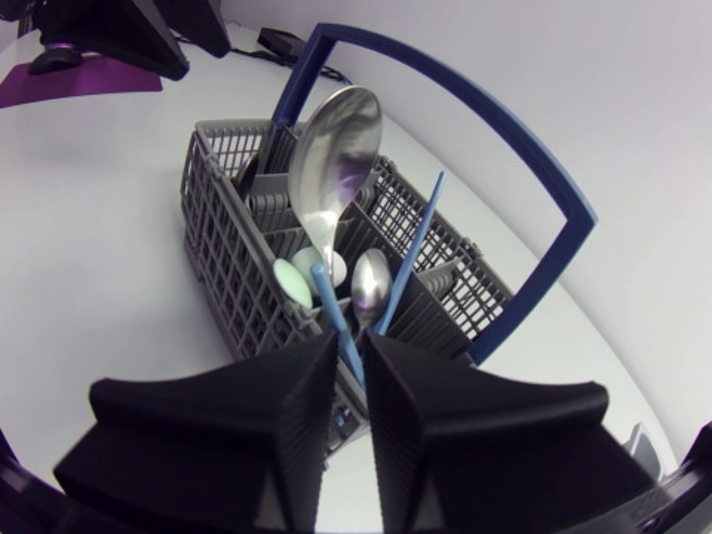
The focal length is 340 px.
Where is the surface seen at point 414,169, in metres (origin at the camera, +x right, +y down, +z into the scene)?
(0.111, -0.183, 0.613)

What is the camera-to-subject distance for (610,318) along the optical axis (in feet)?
1.653

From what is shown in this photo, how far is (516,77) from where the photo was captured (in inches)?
21.45

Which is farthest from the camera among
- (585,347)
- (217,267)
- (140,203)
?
(585,347)

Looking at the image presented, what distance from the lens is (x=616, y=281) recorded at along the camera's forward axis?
1.601ft

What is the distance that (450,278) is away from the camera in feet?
0.772

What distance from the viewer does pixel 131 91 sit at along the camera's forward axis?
1.353ft

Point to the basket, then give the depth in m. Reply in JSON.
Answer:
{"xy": [227, 245], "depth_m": 0.187}

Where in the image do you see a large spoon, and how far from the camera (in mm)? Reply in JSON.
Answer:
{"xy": [334, 149], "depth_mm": 124}

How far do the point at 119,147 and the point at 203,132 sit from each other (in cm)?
22.3

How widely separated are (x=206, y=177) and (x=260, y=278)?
0.258 feet

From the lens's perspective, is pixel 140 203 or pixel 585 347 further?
pixel 585 347

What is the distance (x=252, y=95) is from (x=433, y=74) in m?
0.537

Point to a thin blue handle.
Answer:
(331,304)

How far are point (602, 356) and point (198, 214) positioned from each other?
62.1cm

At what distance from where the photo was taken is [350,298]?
0.553 ft

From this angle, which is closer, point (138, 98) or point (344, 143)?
point (344, 143)

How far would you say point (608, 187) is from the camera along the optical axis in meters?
0.469

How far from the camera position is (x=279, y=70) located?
748 mm

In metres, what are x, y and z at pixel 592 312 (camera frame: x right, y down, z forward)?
(0.455, 0.093, 0.531)
